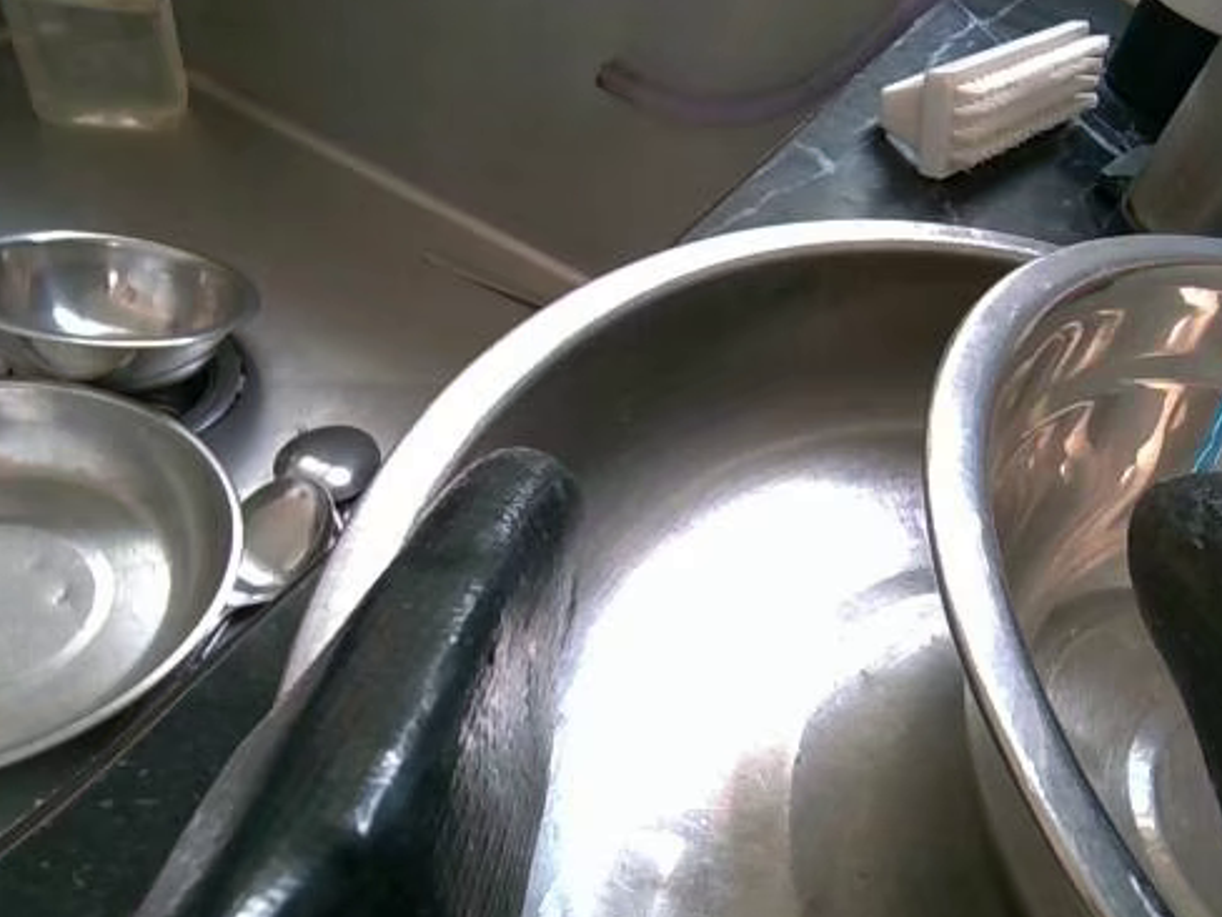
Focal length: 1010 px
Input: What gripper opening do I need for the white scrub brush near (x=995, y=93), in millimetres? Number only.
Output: 24
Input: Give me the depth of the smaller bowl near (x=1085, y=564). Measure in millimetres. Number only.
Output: 151
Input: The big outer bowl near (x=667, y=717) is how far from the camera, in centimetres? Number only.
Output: 12.8
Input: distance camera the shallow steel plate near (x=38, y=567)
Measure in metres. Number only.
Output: 0.363
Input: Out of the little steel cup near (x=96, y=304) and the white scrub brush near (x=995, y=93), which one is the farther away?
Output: little steel cup
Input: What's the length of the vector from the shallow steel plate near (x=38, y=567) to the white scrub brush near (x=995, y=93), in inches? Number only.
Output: 14.1
